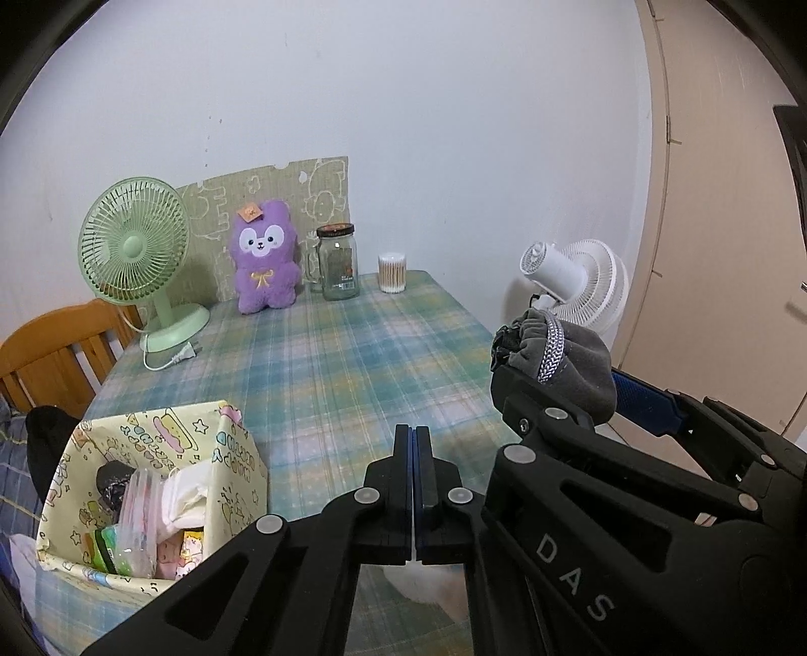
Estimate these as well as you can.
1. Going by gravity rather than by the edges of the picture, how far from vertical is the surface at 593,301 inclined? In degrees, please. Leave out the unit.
29
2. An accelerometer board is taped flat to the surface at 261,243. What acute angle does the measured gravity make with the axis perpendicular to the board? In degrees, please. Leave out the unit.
56
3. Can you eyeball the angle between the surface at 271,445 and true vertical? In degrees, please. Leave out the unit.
90
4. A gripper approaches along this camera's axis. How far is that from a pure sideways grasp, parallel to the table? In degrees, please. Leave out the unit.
30
